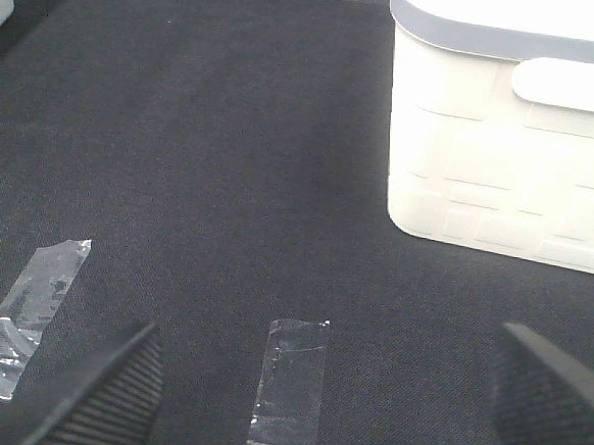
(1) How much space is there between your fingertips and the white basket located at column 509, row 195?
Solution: Approx. 10.7 in.
